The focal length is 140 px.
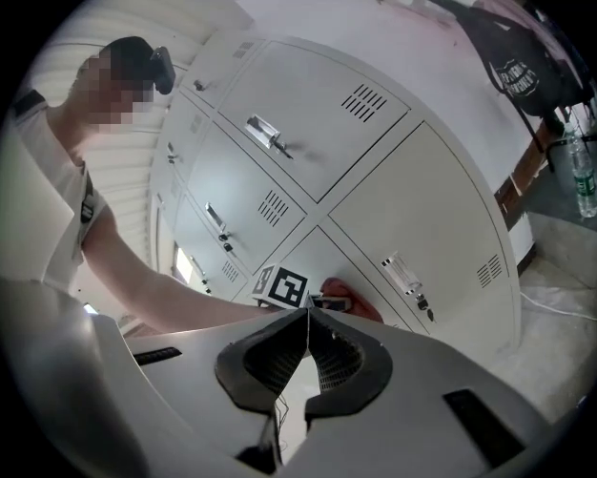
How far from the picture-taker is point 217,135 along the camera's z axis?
34.2 cm

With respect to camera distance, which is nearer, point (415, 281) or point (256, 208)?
point (415, 281)

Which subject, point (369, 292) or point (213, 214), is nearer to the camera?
point (369, 292)

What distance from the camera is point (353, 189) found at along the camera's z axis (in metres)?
0.257

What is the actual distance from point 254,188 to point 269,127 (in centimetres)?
14.8

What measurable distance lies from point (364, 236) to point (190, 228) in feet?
2.102

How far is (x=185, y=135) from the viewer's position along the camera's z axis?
0.402 m

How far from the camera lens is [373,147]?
219mm

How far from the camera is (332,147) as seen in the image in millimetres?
247

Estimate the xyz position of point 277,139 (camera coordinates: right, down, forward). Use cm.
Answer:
(-4.6, -21.8, 28.2)

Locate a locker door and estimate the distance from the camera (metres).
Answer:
[416, 235], 0.228 metres

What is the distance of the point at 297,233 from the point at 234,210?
7.88 inches

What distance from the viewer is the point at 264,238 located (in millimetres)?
371

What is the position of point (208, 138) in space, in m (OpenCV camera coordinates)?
(-0.282, -0.312, 0.360)

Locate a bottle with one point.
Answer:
(584, 182)

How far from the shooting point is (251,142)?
309 millimetres

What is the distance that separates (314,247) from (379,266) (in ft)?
0.479

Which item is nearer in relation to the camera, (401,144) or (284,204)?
(401,144)

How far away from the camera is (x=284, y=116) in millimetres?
260
